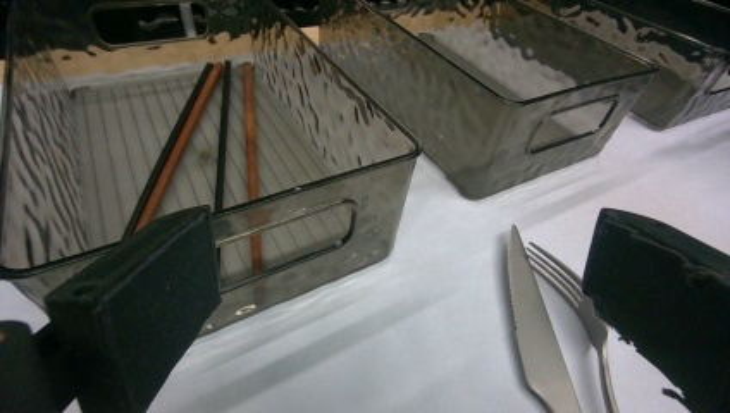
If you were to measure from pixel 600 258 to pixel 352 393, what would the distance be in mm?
124

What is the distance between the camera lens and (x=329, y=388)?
6.49 inches

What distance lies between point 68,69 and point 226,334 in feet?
0.864

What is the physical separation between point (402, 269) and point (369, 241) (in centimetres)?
3.3

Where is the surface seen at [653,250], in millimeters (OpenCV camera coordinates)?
(53, 8, 68)

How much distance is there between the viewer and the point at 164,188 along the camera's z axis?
23.0cm

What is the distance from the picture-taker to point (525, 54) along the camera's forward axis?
0.353 metres

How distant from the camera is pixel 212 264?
8.4 cm

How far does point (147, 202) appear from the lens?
0.219 meters

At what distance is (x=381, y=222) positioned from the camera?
18.7 centimetres

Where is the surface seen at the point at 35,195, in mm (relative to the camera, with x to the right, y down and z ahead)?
(-135, -5, 152)

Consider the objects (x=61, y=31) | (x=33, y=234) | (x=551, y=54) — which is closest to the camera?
(x=33, y=234)

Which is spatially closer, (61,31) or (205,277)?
(205,277)

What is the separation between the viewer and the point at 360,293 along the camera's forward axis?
200mm

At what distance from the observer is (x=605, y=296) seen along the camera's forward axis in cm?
8.0

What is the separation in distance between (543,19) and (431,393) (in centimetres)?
32.4

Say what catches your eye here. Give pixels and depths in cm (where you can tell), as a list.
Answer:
- knife [538, 336]: 18.7 cm
- fork [574, 291]

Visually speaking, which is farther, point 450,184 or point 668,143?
point 668,143
